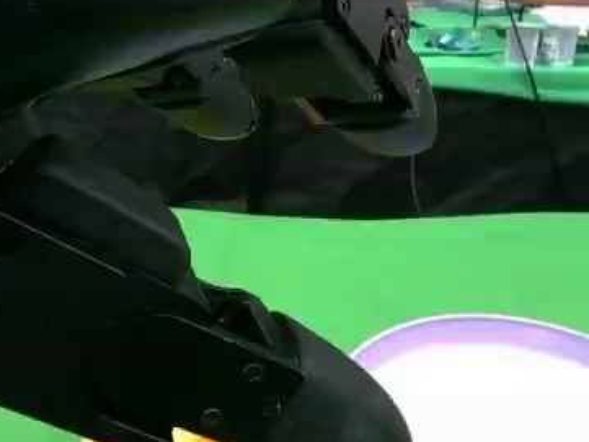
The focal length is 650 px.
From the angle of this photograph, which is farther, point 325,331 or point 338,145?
point 338,145

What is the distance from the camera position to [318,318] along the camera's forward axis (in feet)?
1.447

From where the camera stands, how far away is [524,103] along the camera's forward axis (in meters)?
0.938

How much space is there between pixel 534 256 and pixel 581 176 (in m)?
0.518

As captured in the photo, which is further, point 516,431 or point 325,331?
point 325,331

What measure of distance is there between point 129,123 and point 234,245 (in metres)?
0.453

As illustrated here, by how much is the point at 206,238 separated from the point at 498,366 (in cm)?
27.8

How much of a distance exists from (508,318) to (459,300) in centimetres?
7.8

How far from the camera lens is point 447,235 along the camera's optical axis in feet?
1.880

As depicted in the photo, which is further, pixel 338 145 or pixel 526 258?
pixel 338 145

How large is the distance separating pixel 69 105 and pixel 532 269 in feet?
2.248

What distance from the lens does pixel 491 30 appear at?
48.59 inches

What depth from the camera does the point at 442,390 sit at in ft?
1.187

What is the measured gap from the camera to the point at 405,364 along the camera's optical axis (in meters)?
0.376

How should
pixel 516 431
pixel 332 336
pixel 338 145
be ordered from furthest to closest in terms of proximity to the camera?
pixel 338 145
pixel 332 336
pixel 516 431

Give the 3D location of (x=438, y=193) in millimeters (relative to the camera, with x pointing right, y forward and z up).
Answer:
(222, 989, 43)

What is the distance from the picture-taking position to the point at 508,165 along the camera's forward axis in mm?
972

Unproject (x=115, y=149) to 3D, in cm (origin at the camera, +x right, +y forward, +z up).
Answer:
(-26.2, 94.5, 10.6)

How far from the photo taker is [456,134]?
3.134 feet

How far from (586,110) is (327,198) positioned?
1.348 feet

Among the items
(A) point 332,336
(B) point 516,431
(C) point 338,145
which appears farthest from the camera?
(C) point 338,145

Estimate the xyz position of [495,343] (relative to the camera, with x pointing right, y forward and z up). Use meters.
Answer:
(0.121, 0.387, -0.074)

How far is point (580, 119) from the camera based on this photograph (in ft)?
3.106
